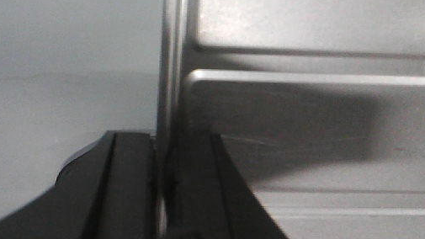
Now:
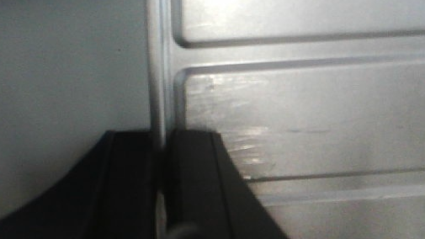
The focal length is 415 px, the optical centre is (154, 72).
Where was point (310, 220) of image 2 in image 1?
[307, 227]
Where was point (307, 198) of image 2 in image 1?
[305, 205]
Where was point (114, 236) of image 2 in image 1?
on the gripper
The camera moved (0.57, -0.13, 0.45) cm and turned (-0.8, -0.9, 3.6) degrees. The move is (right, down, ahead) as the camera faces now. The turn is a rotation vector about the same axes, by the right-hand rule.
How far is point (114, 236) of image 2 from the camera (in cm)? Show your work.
In image 1: it moves with the camera, so can't triangulate
Depth by eye: about 7.5 cm
